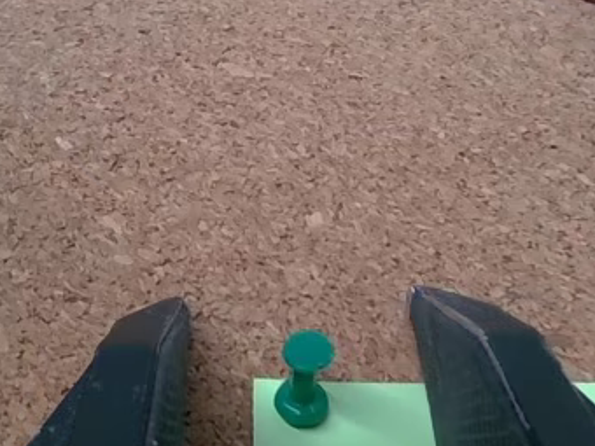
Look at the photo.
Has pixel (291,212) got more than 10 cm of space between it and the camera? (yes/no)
yes
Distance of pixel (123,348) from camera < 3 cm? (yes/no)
no
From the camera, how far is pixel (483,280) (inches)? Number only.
4.5
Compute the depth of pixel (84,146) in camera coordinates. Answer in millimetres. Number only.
135
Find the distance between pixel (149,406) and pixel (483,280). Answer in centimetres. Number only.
6.5
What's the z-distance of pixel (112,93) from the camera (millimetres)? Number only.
146
